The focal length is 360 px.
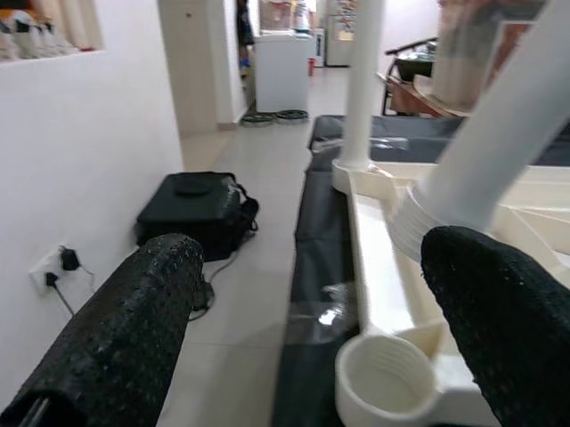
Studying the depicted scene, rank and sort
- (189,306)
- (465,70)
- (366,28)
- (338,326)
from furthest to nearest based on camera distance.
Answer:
(465,70) > (366,28) > (338,326) > (189,306)

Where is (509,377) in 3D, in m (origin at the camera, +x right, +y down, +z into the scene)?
(0.042, 0.031, 0.067)

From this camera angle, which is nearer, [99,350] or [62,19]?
[99,350]

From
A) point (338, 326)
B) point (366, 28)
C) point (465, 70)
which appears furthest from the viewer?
point (465, 70)

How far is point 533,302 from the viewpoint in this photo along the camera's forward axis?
2.55 inches

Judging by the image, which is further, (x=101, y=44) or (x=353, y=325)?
(x=101, y=44)

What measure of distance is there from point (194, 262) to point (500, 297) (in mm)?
73

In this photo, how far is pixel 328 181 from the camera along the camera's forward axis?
539 mm

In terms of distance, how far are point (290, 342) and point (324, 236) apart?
6.22 inches

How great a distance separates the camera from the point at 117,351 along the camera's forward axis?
5.9 centimetres

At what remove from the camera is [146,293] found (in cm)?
7.1

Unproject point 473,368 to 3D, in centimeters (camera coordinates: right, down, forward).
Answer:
(4.1, 3.4, 7.9)

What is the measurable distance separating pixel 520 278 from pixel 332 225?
0.363 metres

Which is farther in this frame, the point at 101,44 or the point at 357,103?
the point at 101,44

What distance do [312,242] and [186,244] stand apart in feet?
1.025

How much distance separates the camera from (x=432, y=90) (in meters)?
1.137

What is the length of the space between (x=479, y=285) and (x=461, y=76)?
3.300 ft

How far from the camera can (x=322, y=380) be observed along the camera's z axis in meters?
0.248

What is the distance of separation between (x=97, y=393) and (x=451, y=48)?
115.2 cm

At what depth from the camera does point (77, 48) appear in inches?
39.38

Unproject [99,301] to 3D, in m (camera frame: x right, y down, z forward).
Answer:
(-0.035, 0.016, 0.068)

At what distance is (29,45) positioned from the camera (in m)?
0.843

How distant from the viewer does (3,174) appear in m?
0.759
